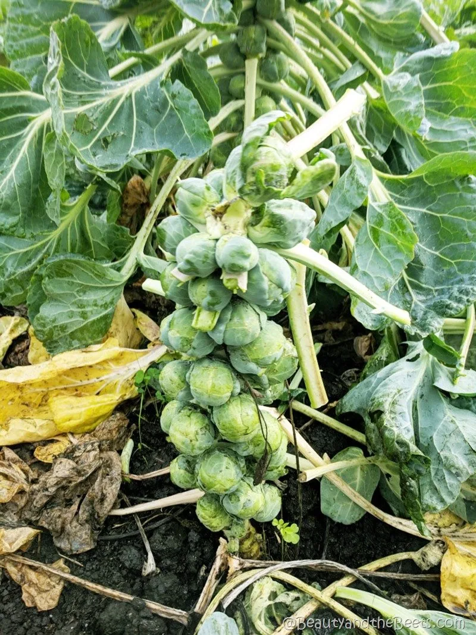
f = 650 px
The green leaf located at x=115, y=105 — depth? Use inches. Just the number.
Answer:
23.1
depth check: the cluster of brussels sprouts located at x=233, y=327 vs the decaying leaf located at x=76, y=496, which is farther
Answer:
decaying leaf
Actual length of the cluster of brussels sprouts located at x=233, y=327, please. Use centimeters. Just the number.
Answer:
26.4
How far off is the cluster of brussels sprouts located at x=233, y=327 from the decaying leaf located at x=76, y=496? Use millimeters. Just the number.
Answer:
282
